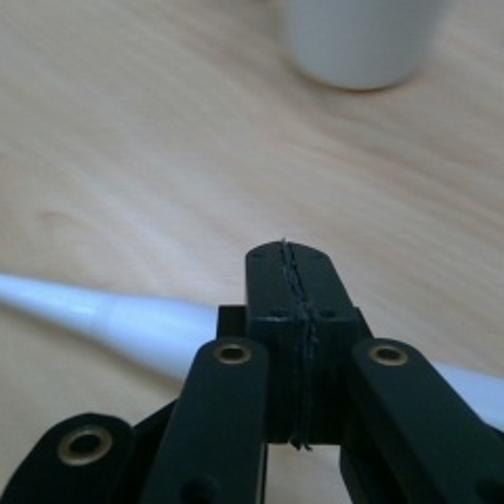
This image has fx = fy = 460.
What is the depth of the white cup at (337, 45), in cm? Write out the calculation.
Physical size ≈ 6.1 cm
Opposite edges: (288, 45), (429, 45)
Size in the image = 429 - 288 = 141 px
Distance from the camera = focal length × physical size / size in the image = 460 × 6.1 / 141 = 19.9 cm
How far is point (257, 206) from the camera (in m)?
0.180
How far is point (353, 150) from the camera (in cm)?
19.2
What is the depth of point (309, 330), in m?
0.077
